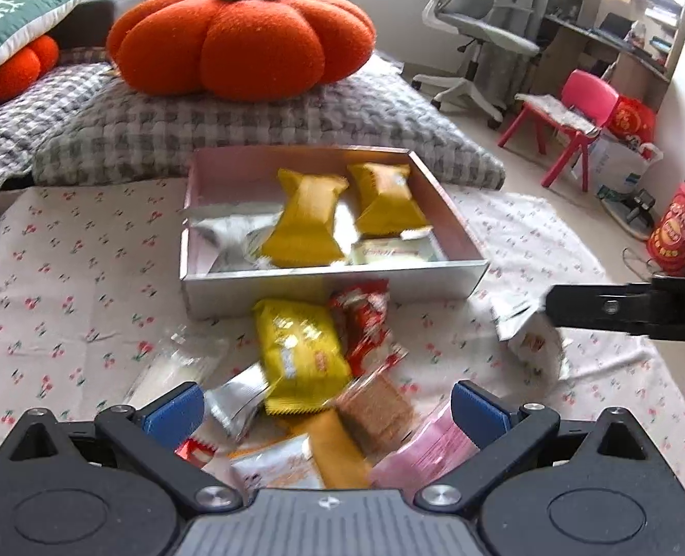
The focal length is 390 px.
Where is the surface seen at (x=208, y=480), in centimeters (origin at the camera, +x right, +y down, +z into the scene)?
(-2.5, 3.8, 6.2)

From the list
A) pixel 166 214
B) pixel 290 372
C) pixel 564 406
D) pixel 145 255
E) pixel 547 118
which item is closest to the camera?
pixel 290 372

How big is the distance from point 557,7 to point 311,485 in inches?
103.81

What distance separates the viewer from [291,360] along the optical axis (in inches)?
9.35

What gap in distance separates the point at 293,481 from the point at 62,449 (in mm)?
160

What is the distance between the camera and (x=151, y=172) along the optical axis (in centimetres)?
39.3

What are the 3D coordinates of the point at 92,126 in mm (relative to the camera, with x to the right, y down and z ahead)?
(-290, -183, 354)

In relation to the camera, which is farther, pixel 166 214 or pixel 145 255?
pixel 166 214

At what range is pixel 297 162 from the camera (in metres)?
0.415

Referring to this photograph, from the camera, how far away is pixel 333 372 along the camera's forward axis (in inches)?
9.58

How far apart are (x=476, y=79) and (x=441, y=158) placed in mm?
1736

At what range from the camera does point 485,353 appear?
0.306 metres

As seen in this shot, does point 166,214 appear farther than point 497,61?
No

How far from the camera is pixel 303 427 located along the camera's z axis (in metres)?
0.229

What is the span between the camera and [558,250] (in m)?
0.449

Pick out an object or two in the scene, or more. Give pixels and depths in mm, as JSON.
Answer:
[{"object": "yellow packet", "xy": [302, 352], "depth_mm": 244}, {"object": "grey checked quilt", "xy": [227, 125], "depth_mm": 406}, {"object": "orange pumpkin cushion", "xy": [240, 38], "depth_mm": 338}, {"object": "shallow pink-lined box", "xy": [330, 282], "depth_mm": 283}, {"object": "pink packet", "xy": [425, 447], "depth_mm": 211}, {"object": "office chair", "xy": [479, 28], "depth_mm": 1372}]

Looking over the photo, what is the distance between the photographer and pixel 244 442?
0.224 metres

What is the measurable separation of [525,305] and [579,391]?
10.5 cm
